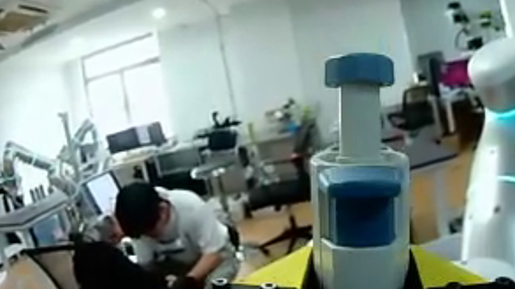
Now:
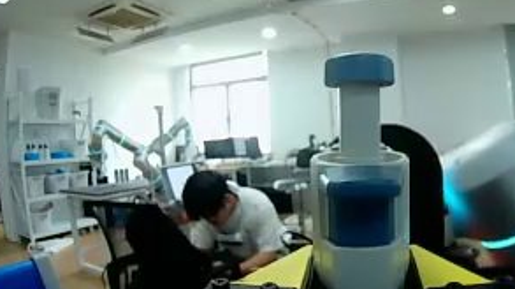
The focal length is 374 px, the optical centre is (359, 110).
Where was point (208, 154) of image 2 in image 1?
[112, 148]
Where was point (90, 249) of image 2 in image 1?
[26, 280]
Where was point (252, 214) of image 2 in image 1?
[187, 216]
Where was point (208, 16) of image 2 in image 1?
[96, 5]
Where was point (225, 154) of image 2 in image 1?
[130, 145]
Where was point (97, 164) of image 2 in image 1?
[13, 190]
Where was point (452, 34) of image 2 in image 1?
out of view
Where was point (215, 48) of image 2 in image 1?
[105, 37]
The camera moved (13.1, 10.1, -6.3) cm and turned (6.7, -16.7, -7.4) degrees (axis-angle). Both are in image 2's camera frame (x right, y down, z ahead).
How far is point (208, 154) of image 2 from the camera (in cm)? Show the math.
Match in image 1: (112, 148)
Lens distortion: too large to triangulate
Depth by eye ≈ 576.2 cm
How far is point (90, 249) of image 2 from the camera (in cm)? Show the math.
Match in image 1: (26, 280)
Lens distortion: too large to triangulate
Depth by eye ≈ 301.9 cm
